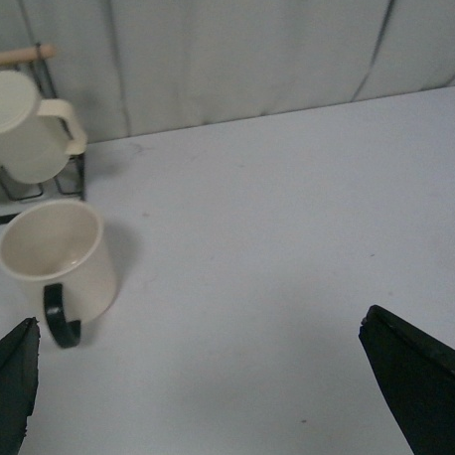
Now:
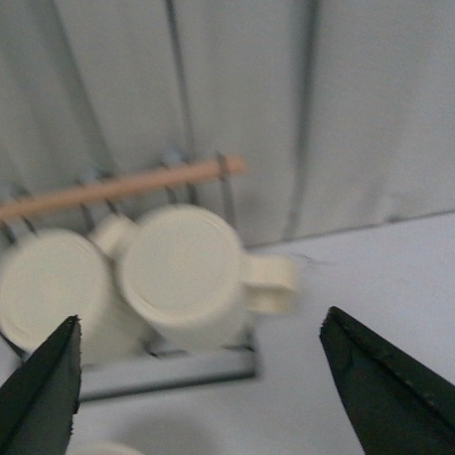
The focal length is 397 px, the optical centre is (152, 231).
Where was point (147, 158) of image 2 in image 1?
[0, 48]
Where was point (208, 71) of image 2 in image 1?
out of view
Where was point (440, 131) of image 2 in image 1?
[211, 49]
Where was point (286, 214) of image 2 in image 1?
[118, 108]
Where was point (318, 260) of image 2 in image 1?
[145, 147]
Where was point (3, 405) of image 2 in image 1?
on the gripper
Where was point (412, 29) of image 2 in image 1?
out of view
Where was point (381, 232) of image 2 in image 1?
[193, 130]
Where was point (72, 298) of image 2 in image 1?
out of view
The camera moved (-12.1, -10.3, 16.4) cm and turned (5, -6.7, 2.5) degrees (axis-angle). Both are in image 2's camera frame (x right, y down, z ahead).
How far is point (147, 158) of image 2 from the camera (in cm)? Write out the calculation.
Same point in image 1: (0, 48)
Lens distortion: small
Without the rotation = (0, 48) rotated by (-5, 6.7, -2.5) degrees = (49, 100)
Disparity in x = 49 − 147 = -98 px
Pixels from centre = 49 − 152 = -103 px
Depth = (focal length × move right − pixels from centre × move ahead) / disparity = (397 × (-12.1) − (-103) × 16.4) / (-98) = (-4803.7 − (-1689.2)) / (-98) = -3114.5 / (-98) = 31.8 cm
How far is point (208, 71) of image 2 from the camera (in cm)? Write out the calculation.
Same point in image 1: out of view, so can't triangulate
Estimated depth ≈ 26.8 cm
